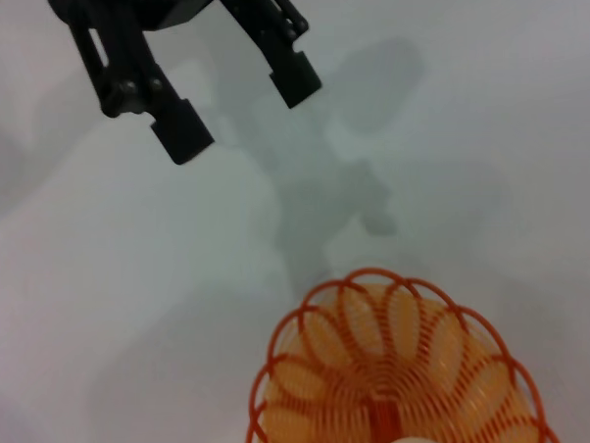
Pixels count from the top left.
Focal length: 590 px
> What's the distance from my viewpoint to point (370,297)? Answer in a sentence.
It's roughly 314 millimetres from the lens.
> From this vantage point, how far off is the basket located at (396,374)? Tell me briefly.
Roughly 311 millimetres.
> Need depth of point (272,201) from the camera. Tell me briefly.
Maybe 408 millimetres.
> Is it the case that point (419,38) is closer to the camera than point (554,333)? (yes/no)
No.
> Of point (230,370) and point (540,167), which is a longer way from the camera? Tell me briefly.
Farther: point (540,167)
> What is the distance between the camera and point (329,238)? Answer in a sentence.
It's about 386 millimetres away.
